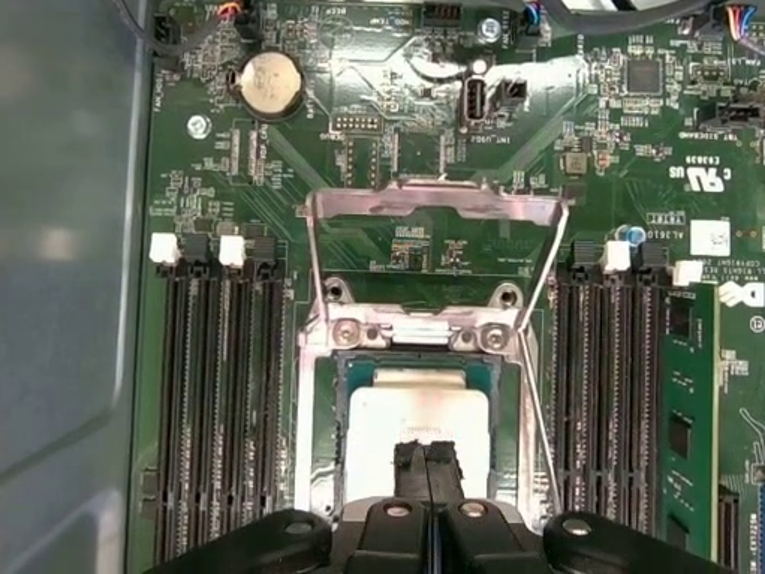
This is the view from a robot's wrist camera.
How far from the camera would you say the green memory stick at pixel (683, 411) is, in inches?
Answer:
6.8 inches
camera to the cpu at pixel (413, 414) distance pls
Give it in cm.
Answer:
18.1 centimeters
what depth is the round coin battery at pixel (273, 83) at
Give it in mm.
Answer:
190 millimeters
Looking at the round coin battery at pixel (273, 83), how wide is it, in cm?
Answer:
2.0 centimeters
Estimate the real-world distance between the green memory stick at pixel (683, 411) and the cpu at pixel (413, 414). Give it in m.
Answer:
0.079 meters
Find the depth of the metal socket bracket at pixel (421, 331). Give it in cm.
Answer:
18.6 centimeters
